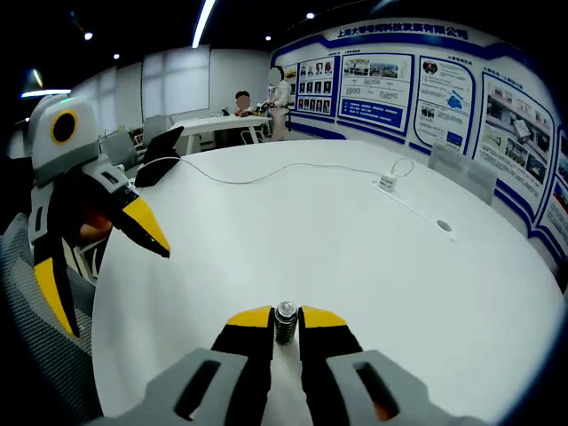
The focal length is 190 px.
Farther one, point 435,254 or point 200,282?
point 435,254
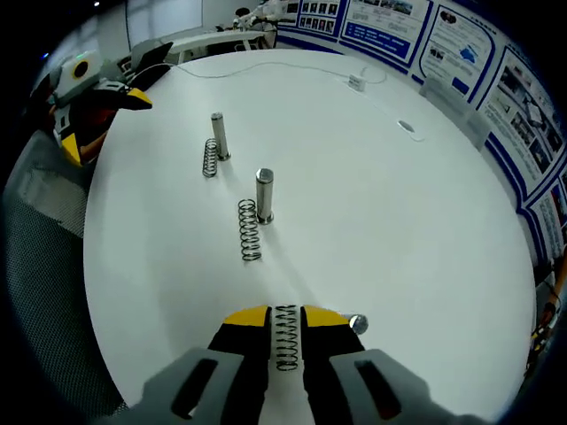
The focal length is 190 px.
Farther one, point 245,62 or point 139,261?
point 245,62
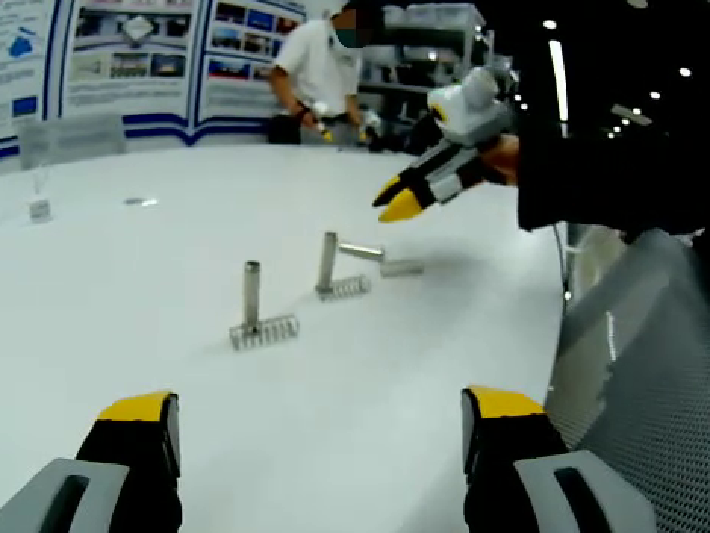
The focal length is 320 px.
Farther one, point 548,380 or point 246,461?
point 548,380
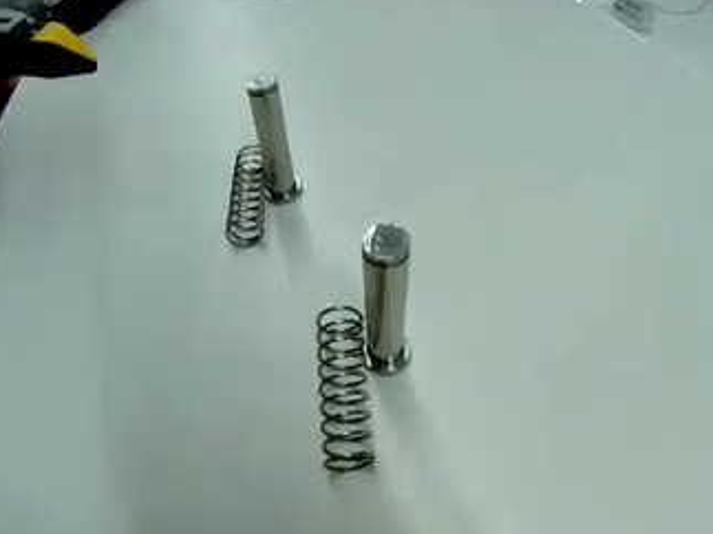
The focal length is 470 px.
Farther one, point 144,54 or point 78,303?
point 144,54
